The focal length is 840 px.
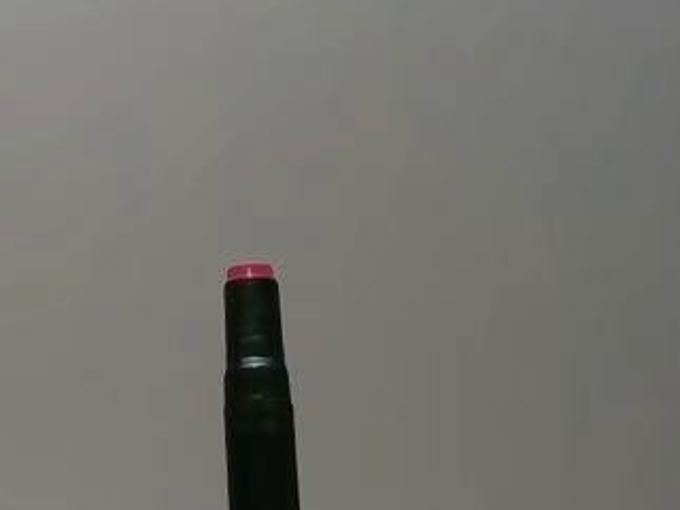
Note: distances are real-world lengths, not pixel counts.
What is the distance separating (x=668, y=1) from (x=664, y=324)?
0.145 m

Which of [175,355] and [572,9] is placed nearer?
[572,9]

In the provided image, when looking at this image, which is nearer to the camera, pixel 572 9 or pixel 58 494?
pixel 572 9

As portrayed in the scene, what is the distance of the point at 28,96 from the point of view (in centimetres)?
46.7

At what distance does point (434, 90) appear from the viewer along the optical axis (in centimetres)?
41.9

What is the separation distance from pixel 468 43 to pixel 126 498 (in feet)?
1.052

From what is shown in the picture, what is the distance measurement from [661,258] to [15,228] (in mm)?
348

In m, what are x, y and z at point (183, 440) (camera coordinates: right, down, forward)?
(-0.091, 0.109, 0.476)

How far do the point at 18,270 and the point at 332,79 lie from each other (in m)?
0.219

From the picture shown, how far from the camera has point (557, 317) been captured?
0.420m

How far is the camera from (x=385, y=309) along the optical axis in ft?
1.439

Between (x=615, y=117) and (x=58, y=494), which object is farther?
(x=58, y=494)

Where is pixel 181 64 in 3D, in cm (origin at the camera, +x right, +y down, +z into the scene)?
(-8.4, -10.1, 44.6)

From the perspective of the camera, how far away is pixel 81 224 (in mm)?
472

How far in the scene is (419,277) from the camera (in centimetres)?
43.2

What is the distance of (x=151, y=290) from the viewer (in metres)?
0.468

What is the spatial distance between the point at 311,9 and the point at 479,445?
0.237 m

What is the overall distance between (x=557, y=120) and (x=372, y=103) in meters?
0.088

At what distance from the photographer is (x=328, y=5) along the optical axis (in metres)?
0.425

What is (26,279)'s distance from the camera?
1.588ft

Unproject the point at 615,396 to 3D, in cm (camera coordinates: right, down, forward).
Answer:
(13.3, 6.9, 41.8)
